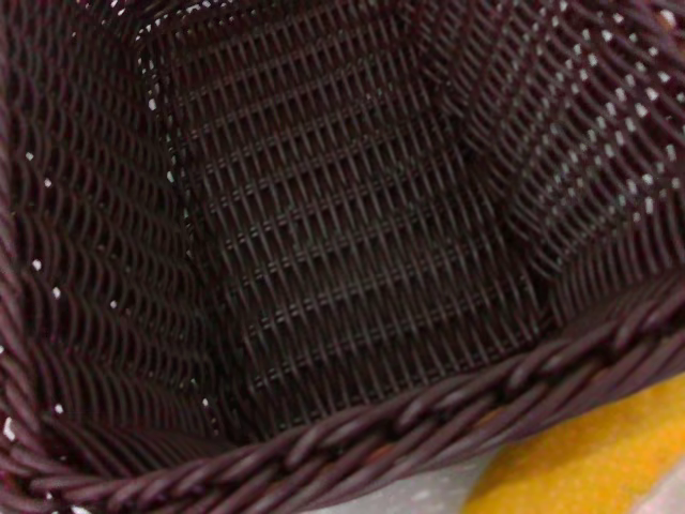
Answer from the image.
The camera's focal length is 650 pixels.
<question>From this vantage point, how far off is the spot at pixel (202, 483)?</question>
<answer>It's roughly 13.5 cm from the lens.</answer>
<question>From this vantage point, how far off is the spot at pixel (45, 498)?</question>
<answer>It's roughly 13.9 cm from the lens.</answer>
<question>From this vantage point, how far off is the spot at pixel (287, 489)?</question>
<answer>It's roughly 13.4 cm from the lens.</answer>
